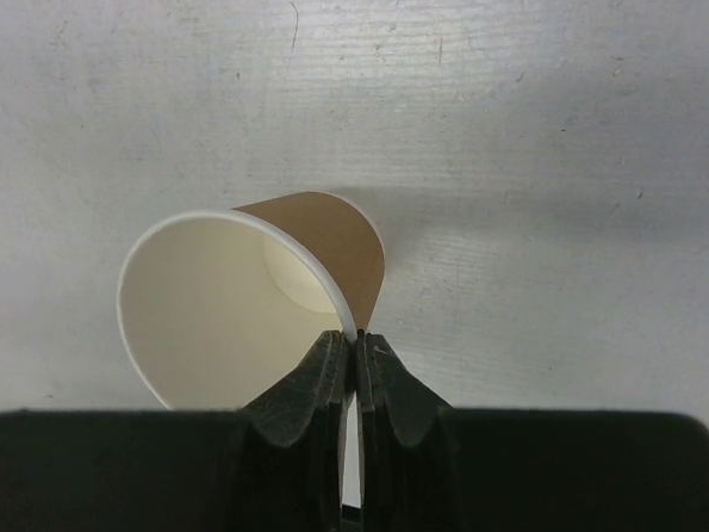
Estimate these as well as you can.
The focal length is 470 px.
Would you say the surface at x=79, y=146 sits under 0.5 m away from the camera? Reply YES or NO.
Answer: YES
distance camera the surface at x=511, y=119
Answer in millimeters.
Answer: 203
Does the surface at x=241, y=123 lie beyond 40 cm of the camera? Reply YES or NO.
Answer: NO
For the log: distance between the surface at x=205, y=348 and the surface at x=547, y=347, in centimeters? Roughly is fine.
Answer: 16
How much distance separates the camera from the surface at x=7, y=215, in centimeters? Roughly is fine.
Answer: 31
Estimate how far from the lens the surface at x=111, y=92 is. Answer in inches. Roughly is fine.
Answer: 10
